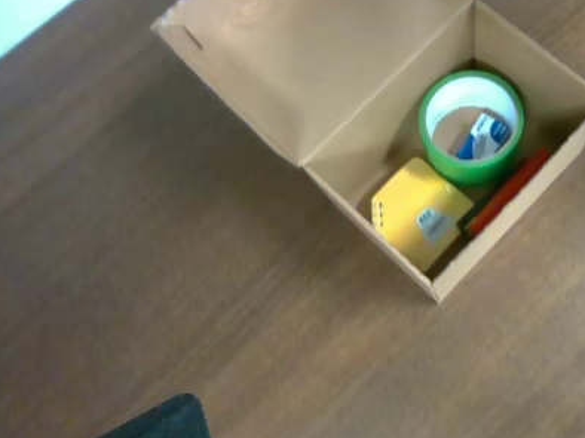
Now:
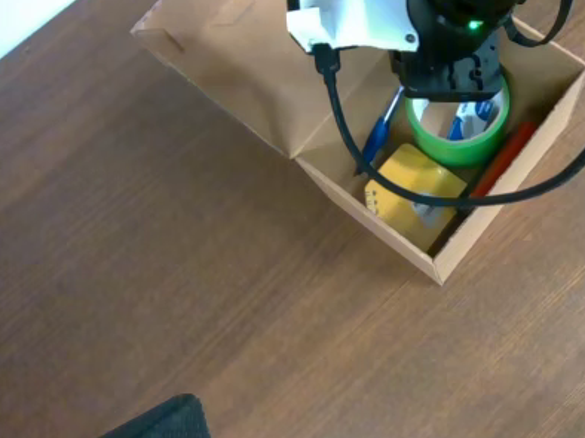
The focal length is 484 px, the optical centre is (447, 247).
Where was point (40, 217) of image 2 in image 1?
[38, 219]
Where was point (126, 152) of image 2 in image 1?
[124, 153]
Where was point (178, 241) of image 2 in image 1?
[176, 242]
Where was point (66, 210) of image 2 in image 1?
[63, 211]
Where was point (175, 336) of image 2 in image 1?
[173, 337]
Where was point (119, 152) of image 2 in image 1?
[117, 153]
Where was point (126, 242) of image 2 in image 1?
[124, 244]
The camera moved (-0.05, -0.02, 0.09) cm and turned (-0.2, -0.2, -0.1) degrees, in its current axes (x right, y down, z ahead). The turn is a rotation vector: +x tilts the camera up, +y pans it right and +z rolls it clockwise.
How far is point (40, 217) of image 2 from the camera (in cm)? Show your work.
In image 1: (38, 219)
Lens distortion: too large to triangulate
Depth by eye ≈ 46.9 cm
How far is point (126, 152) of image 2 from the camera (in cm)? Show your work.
In image 1: (124, 153)
Lens distortion: small
Corrected for the turn = (124, 153) rotated by (0.2, 0.2, 0.1) degrees = (126, 151)
Disparity in y = 151 - 152 = -1 px, too small to triangulate
Depth by eye ≈ 47.8 cm
